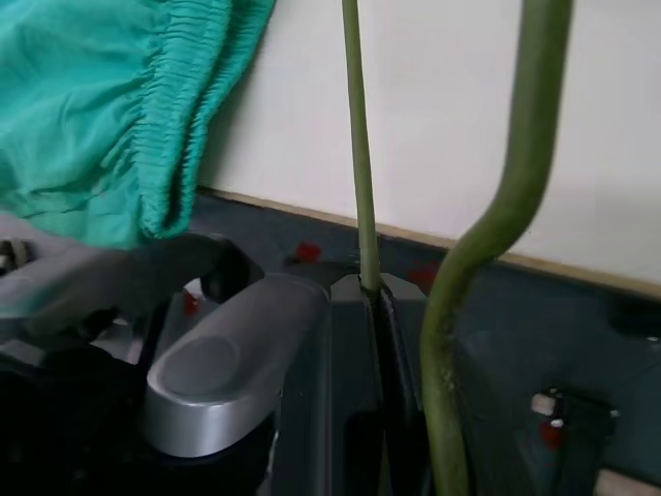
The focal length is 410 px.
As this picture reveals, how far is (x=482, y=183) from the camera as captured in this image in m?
0.129

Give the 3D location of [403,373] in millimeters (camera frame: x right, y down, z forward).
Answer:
(12, 19, 63)

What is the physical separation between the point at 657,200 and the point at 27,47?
0.799 ft

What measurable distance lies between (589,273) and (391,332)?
0.078 metres

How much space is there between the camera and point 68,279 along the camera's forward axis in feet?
1.357

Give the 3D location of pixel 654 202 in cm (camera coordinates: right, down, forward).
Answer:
(9.2, -1.3, 11.3)

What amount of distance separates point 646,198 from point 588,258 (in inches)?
0.89

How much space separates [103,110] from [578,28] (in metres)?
0.175

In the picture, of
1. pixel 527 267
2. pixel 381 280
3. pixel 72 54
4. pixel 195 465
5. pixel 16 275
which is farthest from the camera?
pixel 16 275

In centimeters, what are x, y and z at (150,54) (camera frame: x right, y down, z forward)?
(-6.9, -7.7, 15.9)

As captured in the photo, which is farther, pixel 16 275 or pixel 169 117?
pixel 16 275

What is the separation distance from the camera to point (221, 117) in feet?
0.540

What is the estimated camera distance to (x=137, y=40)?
0.528 ft

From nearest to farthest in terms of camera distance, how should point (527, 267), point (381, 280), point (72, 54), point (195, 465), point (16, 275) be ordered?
point (381, 280) < point (527, 267) < point (72, 54) < point (195, 465) < point (16, 275)

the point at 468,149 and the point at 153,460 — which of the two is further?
the point at 153,460

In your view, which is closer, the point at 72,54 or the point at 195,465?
the point at 72,54

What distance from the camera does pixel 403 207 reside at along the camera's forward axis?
0.138 m

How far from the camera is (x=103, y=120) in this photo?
16.3 cm

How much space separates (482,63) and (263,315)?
234 mm

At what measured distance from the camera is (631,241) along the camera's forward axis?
0.373ft

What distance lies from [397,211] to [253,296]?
0.734 feet

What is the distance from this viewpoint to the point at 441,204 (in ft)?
0.438

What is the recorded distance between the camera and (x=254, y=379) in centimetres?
26.5
